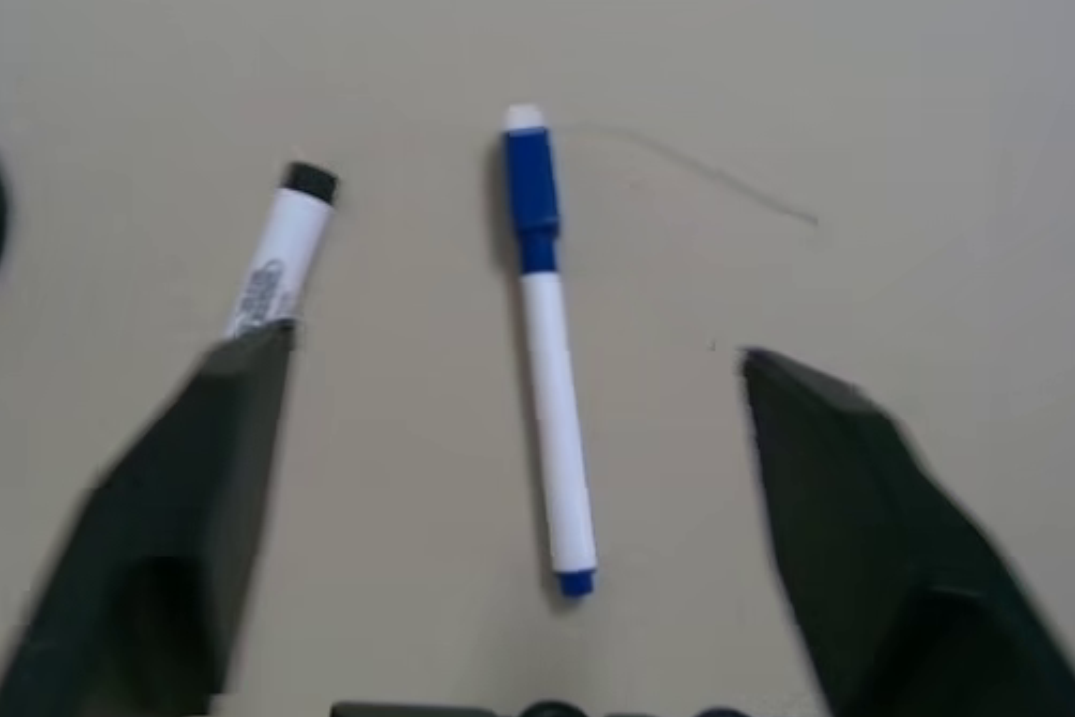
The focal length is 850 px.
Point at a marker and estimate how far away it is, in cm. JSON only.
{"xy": [534, 204], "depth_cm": 19.9}
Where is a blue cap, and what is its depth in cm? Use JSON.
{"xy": [530, 161], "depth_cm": 20.1}
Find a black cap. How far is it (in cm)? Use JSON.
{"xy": [305, 178], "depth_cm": 20.9}
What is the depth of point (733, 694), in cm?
18.2
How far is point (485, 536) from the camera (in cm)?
19.5
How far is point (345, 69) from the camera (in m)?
0.22
